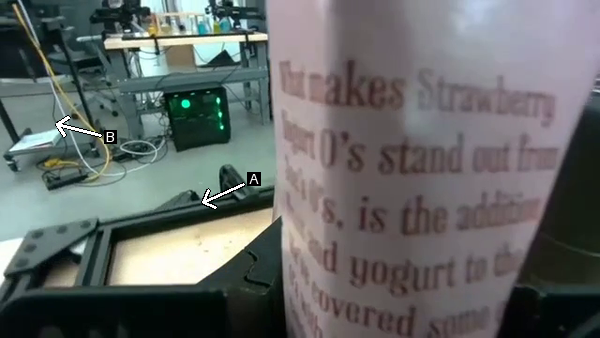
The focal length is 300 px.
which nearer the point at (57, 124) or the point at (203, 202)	The point at (203, 202).
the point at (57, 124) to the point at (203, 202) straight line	3.64 meters.
